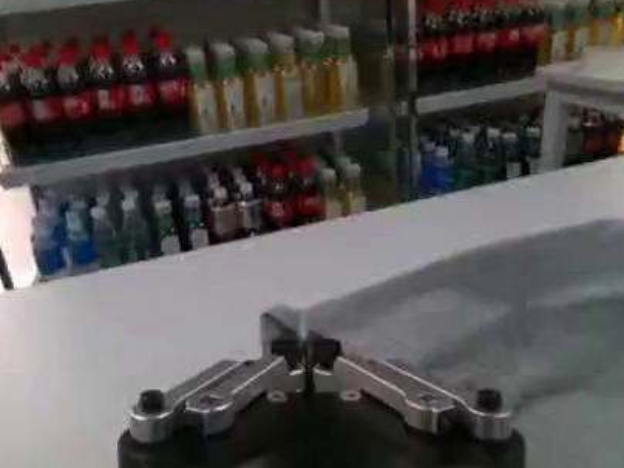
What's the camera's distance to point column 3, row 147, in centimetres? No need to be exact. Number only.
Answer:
113
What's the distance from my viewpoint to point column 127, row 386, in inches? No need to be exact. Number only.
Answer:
13
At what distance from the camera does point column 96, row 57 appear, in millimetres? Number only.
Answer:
1090
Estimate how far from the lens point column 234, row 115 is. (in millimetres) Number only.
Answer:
1207
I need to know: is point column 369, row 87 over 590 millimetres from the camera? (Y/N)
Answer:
Y.
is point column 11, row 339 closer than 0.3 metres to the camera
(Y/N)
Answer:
N.
